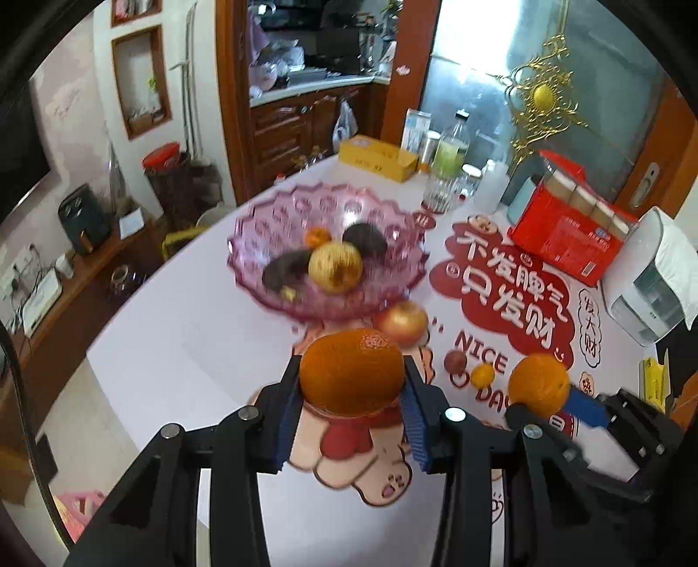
Find a red box and give the pixel. Answer in JSON. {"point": [567, 236]}
How far does the yellow box lie from the point of view of this shot in cm? Answer in JSON. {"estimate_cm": 57.2}
